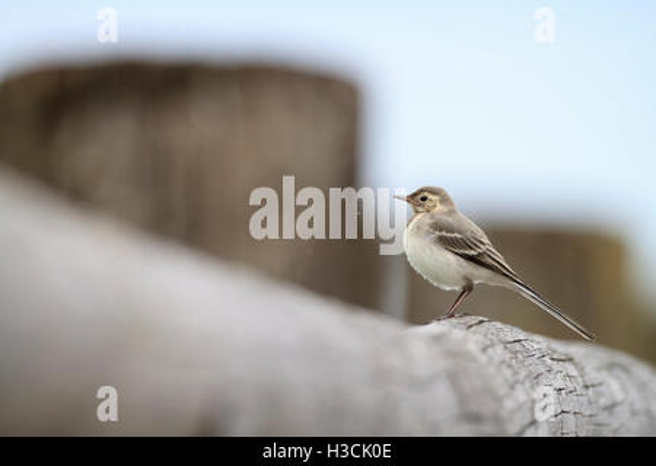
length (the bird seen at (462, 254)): 0.170 m
